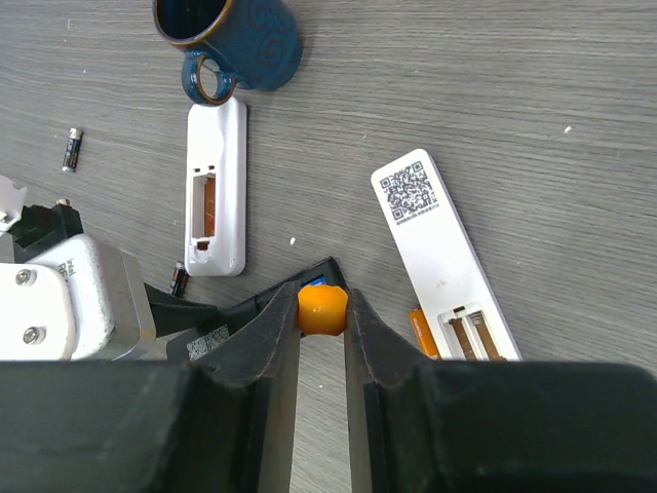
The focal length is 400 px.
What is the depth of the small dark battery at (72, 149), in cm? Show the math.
Actual size ≈ 4.3 cm
Opposite edges: (68, 172), (76, 128)
Apparent size = √((76 − 68)² + (172 − 128)²) = 45 px
Distance from the camera = focal length × actual size / apparent size = 400 × 4.3 / 45 = 38.2 cm
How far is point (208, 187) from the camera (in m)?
0.298
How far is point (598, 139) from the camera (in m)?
0.199
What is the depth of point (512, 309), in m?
0.211
